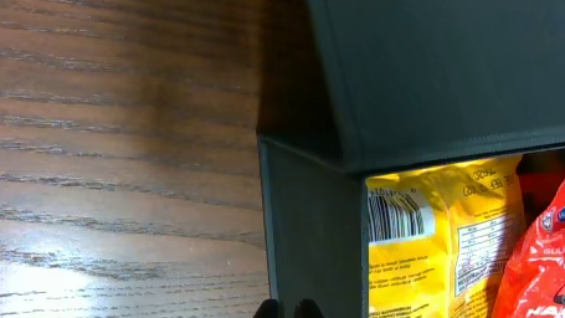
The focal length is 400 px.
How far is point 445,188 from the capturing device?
149mm

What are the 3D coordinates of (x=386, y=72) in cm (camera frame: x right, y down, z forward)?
(2.4, -2.0, 9.4)

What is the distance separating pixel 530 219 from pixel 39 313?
0.656 feet

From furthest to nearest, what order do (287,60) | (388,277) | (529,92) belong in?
1. (287,60)
2. (388,277)
3. (529,92)

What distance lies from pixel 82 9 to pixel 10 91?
0.123 feet

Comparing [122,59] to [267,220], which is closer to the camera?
[122,59]

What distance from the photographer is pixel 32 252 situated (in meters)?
0.15

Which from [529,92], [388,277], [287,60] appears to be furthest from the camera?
[287,60]

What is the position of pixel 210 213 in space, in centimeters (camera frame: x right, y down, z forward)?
(-3.0, 2.3, 16.8)

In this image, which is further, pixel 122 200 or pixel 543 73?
pixel 122 200

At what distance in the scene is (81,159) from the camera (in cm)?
14.9

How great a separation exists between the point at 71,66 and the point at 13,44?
0.061 ft

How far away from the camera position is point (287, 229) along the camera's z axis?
144mm

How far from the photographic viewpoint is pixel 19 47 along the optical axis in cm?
13.8

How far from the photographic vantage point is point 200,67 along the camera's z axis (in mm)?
157

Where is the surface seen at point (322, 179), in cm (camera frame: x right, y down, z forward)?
(1.1, 0.6, 10.9)

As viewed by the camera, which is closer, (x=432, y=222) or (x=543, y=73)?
(x=543, y=73)

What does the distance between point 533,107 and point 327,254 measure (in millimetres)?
65

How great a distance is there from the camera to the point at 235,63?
161 mm

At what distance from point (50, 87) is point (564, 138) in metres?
0.16

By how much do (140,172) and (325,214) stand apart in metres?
0.08

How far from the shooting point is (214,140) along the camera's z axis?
16.3 cm

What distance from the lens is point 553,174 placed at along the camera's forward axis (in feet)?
0.53
